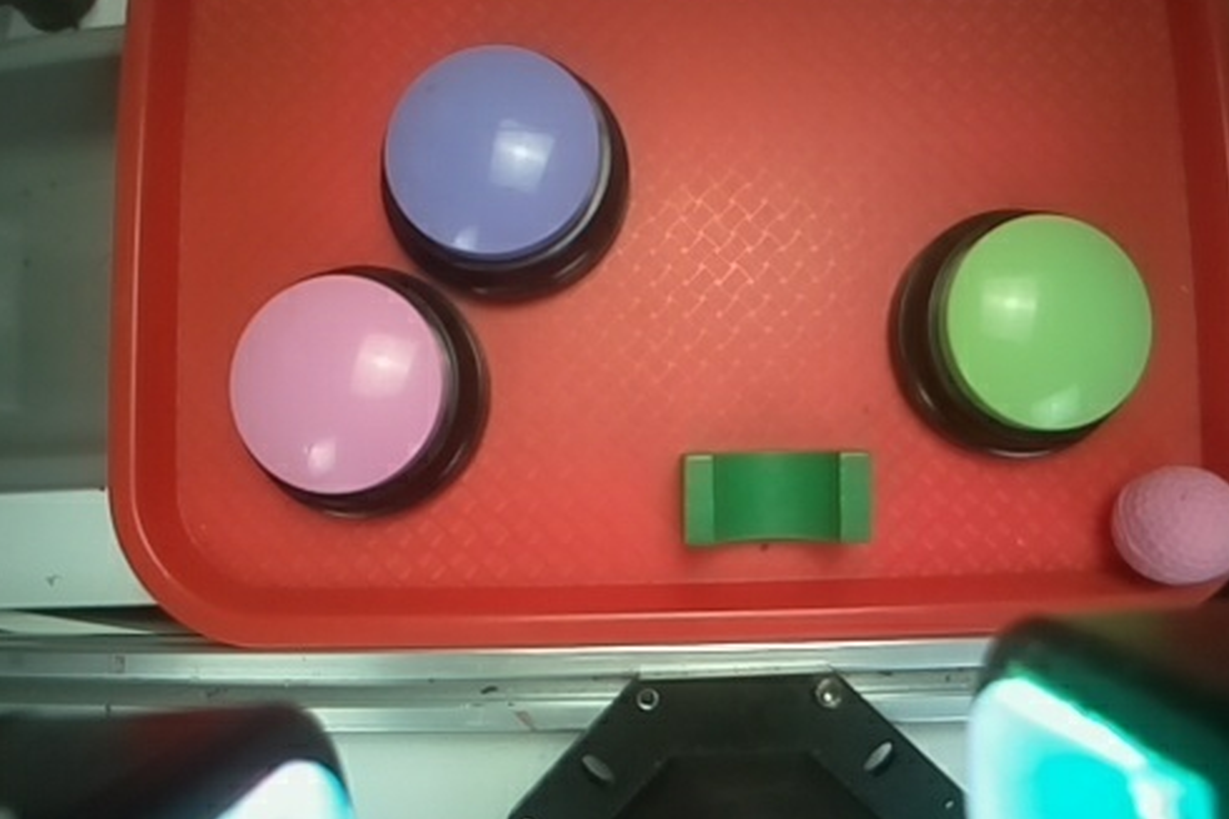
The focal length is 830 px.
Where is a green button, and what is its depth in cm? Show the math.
Pixel: (1045, 324)
Edge pixels: (1045, 216), (1045, 429)
Span in pixels = 429 - 216 = 213 px
Physical span ≈ 7.0 cm
Distance from the camera = focal length * physical span / span in pixels = 830 * 7.0 / 213 = 27.3 cm
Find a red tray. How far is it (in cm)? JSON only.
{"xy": [849, 48], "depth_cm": 30.1}
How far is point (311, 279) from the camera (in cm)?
25.6
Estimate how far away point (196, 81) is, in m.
0.29
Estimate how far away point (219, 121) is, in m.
0.29
